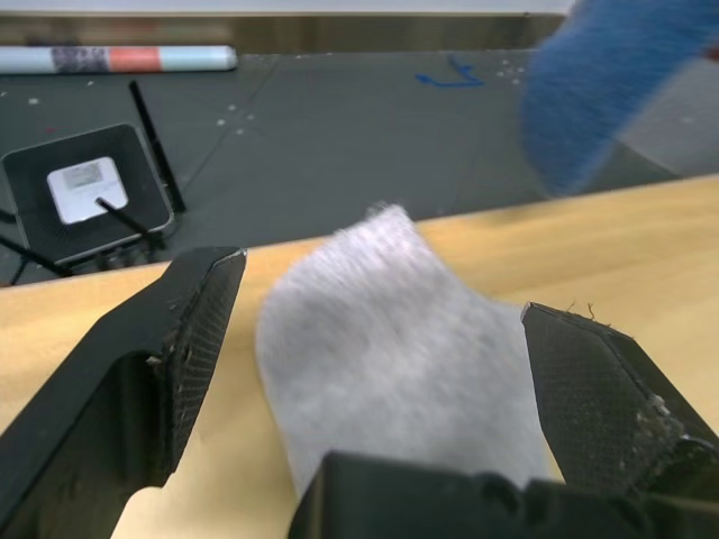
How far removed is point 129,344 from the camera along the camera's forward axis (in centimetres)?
6.2

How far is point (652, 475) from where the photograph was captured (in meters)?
0.06

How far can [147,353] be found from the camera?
61mm

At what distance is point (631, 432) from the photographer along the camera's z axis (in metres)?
0.07

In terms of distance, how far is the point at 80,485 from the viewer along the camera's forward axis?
0.06 meters

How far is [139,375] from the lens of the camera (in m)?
0.06

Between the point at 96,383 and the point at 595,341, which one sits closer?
the point at 96,383

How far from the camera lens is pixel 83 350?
6.2 centimetres

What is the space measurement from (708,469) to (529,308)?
5.3 centimetres

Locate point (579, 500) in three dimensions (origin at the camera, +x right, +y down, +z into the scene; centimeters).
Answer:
(2.8, 2.8, 5.5)

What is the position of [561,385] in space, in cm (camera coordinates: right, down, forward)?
(4.1, 2.2, 8.8)

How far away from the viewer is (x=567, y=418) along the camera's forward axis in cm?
8.4

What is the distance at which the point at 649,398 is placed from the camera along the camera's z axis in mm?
65

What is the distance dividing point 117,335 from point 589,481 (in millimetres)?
80

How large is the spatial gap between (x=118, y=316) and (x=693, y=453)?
3.37 inches

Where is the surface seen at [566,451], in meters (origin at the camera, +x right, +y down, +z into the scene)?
(0.041, 0.034, 0.084)

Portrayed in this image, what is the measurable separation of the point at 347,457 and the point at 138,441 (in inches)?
1.27

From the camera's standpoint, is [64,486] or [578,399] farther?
[578,399]

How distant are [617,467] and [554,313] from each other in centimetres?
3.6
